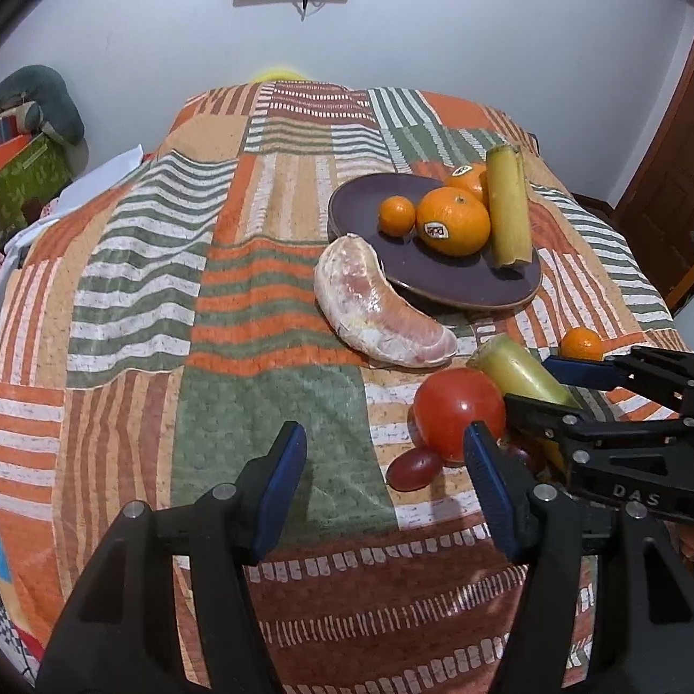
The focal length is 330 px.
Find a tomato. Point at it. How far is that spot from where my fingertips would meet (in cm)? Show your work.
Where the fingertips would meet: at (386, 430), depth: about 13.1 cm
Tomato: at (452, 399), depth: about 15.2 cm
Ahead = object depth - fingertip depth = 15.2 - 13.1 = 2.1 cm
Right of the fingertips: about 3.1 cm
Down from the fingertips: about -0.9 cm
Total distance = sqrt(ahead^2 + right^2 + down^2) = sqrt(2.1^2 + 3.1^2 + (-0.9)^2) = 3.9 cm
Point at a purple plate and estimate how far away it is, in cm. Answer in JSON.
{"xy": [464, 283], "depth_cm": 24.9}
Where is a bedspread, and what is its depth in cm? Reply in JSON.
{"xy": [164, 329], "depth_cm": 17.3}
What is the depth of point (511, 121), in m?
0.519
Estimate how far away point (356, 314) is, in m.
0.195
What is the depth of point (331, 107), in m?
0.432
